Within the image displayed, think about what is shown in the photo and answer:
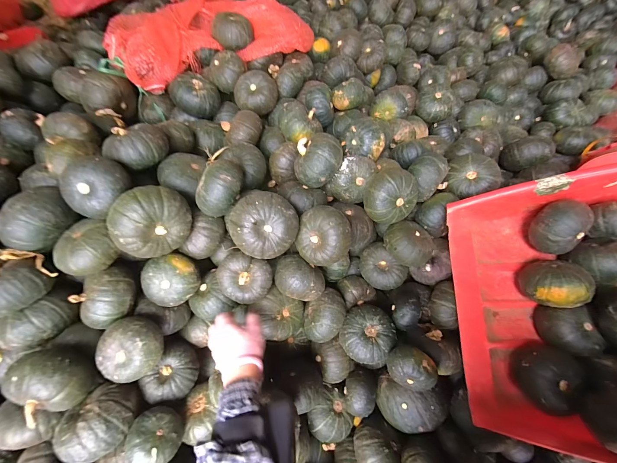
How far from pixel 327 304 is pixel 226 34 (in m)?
0.750

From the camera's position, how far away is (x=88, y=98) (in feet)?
2.134

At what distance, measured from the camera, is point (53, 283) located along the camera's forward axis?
18.20 inches

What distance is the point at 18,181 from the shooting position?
510mm

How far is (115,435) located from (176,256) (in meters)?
0.287

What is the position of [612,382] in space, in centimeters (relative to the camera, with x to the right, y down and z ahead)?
(48.8, 24.2, 44.0)

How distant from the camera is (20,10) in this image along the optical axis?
5.353 feet

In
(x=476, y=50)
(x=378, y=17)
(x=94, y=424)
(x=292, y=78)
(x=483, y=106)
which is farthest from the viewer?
(x=378, y=17)

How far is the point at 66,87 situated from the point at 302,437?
98.1 cm

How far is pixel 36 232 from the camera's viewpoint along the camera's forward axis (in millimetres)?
432

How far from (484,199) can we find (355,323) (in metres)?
0.350

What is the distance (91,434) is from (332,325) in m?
0.410

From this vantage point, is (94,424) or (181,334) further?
(181,334)

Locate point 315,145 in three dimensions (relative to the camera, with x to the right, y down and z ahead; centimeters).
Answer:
(1.4, -16.8, 53.3)

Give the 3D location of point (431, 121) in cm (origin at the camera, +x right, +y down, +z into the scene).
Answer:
(38.0, -34.1, 84.7)

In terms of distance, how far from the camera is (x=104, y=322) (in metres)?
0.466

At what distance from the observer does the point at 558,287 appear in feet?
1.543

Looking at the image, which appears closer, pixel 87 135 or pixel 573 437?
pixel 573 437

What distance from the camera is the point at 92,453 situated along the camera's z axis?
0.404 meters

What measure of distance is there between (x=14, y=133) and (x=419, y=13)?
1.434 m

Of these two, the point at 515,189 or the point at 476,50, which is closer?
the point at 515,189

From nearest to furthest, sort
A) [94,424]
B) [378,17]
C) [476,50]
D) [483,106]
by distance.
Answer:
[94,424], [483,106], [476,50], [378,17]

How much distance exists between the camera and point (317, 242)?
0.513m
